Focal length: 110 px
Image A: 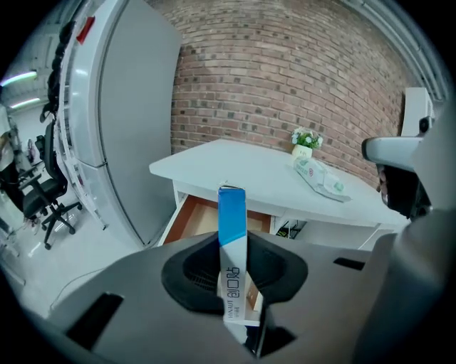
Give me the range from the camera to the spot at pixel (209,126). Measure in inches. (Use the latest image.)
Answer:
about 27.3 inches
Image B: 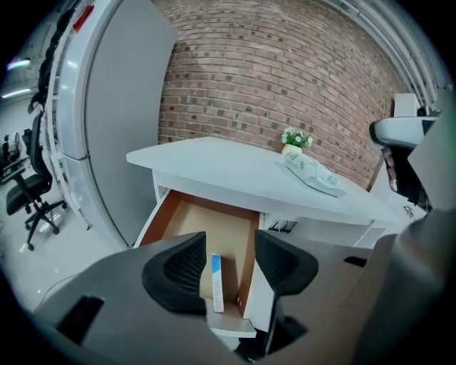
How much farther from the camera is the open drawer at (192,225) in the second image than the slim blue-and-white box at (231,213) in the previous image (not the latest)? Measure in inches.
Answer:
10.1 inches
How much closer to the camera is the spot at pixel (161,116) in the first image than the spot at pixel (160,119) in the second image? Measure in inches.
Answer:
4.3 inches
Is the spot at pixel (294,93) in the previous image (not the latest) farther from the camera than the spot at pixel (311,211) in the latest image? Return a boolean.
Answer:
true
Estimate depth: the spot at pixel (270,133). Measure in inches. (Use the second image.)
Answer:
about 25.4 inches
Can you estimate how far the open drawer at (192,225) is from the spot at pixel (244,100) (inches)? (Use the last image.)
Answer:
about 28.9 inches
